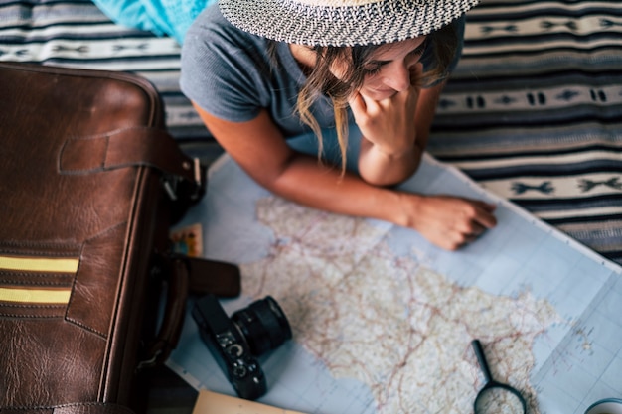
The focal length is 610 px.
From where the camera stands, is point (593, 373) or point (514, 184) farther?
point (514, 184)

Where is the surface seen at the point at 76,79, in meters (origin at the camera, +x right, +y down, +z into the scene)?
(-0.41, -0.22, 1.06)

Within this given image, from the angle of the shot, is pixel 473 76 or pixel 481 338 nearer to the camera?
pixel 481 338

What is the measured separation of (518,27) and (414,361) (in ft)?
2.82

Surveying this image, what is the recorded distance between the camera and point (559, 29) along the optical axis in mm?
1431

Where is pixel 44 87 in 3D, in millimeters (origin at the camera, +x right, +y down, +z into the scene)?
(-456, -204, 1039)

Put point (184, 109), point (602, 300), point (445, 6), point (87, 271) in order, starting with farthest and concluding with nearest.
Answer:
point (184, 109) → point (602, 300) → point (87, 271) → point (445, 6)

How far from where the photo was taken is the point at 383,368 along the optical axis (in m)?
1.05

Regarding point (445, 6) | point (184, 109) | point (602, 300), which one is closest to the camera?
point (445, 6)

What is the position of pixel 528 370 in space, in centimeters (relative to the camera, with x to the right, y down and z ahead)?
(37, 28, 103)

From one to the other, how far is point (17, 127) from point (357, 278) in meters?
0.64

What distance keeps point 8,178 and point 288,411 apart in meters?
0.58

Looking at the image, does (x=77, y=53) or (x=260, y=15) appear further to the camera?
(x=77, y=53)

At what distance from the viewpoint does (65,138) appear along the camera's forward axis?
1.01 metres

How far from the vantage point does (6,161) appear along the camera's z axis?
96cm

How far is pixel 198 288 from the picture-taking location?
1097mm

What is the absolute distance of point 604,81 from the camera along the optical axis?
136 cm

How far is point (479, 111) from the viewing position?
1.35 m

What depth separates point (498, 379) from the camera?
103cm

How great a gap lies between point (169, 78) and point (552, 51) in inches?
35.1

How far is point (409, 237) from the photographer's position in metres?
1.18

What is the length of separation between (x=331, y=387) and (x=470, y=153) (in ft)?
1.90

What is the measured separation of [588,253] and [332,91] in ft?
2.00
